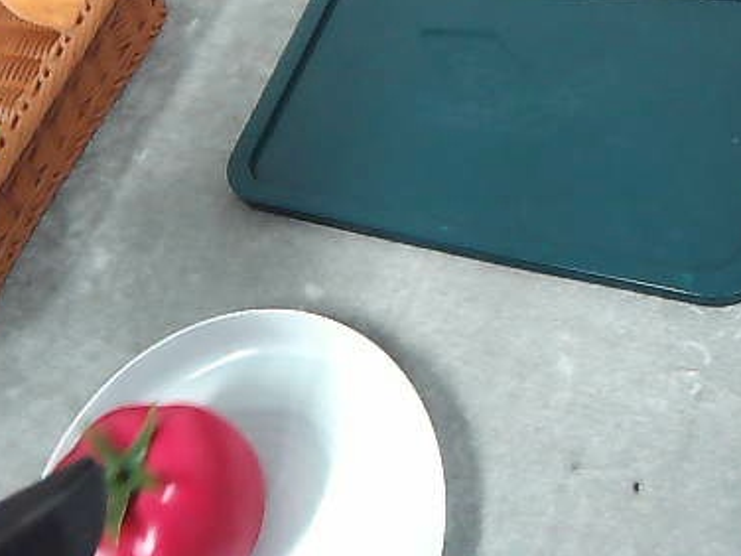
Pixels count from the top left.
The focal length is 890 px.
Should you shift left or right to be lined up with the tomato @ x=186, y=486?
The tomato @ x=186, y=486? left.

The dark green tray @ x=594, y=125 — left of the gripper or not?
Nope

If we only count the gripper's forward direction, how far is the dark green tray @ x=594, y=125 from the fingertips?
Still 29.2 centimetres.

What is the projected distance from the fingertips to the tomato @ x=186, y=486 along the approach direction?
Approx. 15.9 centimetres.

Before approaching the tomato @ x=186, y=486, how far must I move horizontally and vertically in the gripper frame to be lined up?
You'd move 8.6 centimetres to the left and 11.0 centimetres down.

